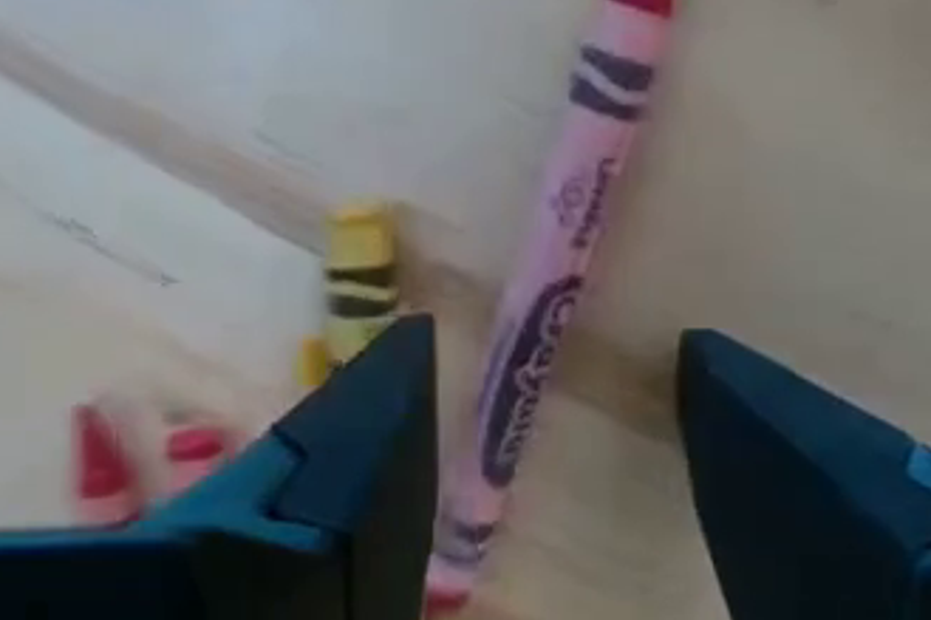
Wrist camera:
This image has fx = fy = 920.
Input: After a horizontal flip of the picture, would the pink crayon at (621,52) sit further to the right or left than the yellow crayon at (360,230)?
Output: Left
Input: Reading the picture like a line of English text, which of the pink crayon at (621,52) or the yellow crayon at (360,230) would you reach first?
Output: The yellow crayon
